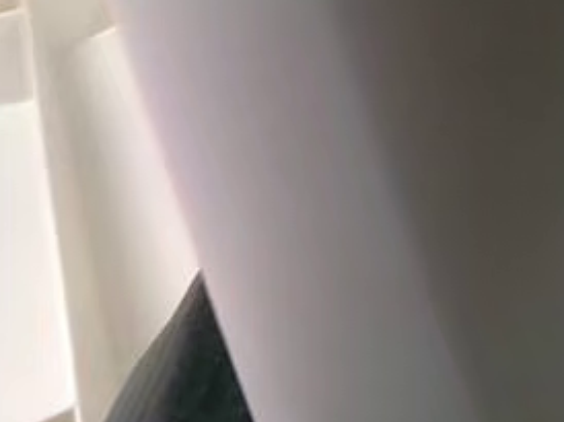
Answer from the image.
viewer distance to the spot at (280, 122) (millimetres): 53
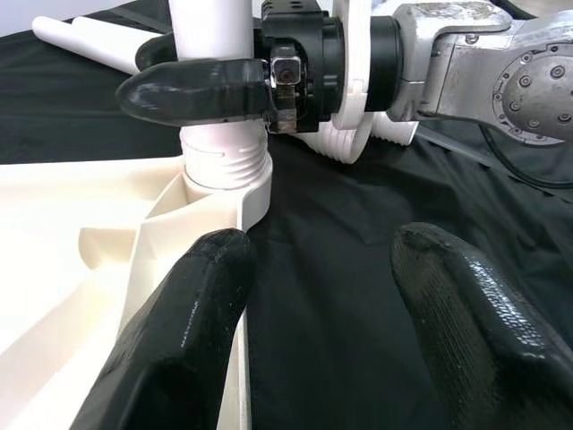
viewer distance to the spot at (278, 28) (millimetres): 164
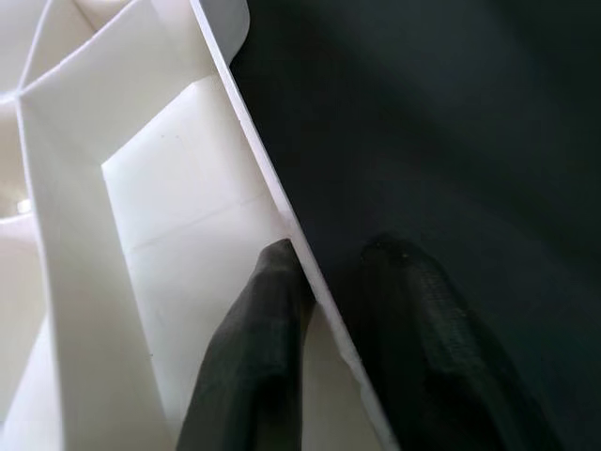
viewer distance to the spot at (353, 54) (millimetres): 152
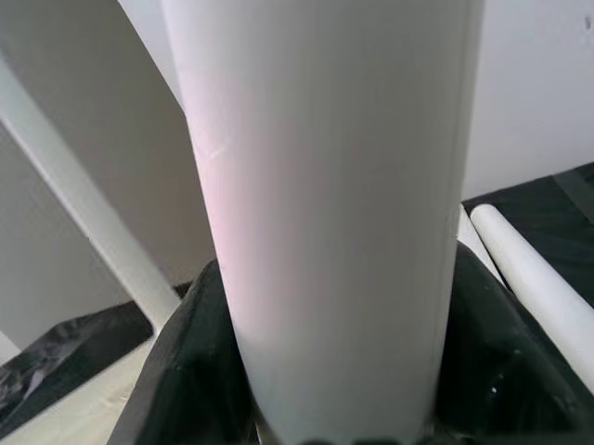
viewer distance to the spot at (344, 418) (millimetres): 59
